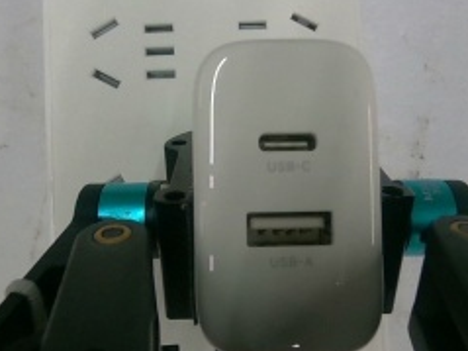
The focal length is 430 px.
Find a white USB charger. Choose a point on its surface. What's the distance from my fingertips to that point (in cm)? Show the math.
Where the fingertips would meet: at (266, 216), depth ≈ 11.2 cm
White USB charger: at (290, 193), depth ≈ 7.6 cm
Forward = object depth - fingertip depth = 7.6 - 11.2 = -3.6 cm
Right of the fingertips ≈ 0.2 cm
Down from the fingertips ≈ -0.6 cm
Straight-line distance = sqrt(forward^2 + right^2 + down^2) = sqrt((-3.6)^2 + 0.2^2 + (-0.6)^2) = 3.7 cm
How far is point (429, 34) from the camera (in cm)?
14.8
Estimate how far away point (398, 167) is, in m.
0.14
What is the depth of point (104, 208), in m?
0.09
